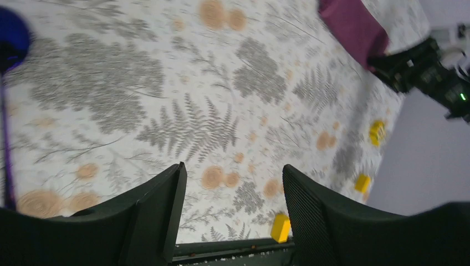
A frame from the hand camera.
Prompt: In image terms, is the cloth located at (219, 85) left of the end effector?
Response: yes

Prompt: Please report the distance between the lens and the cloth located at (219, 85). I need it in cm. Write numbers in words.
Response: thirty-five centimetres

